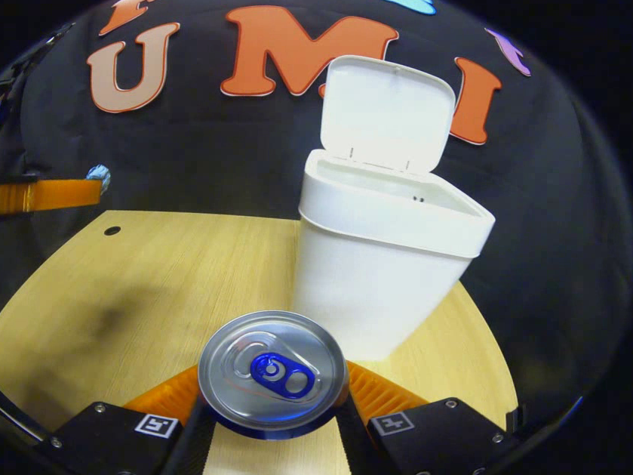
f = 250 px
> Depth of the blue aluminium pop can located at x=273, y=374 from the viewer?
around 3.5 in
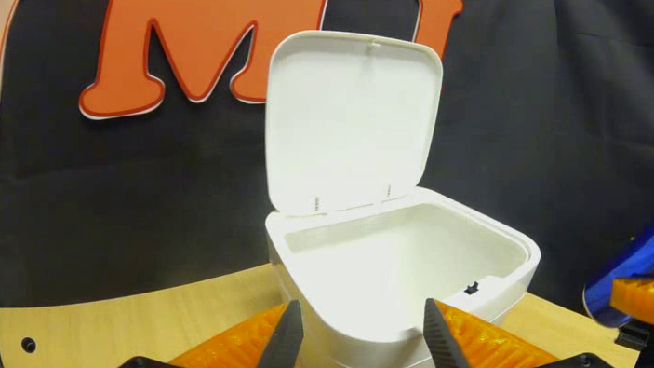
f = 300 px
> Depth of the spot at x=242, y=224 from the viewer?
around 19.7 in
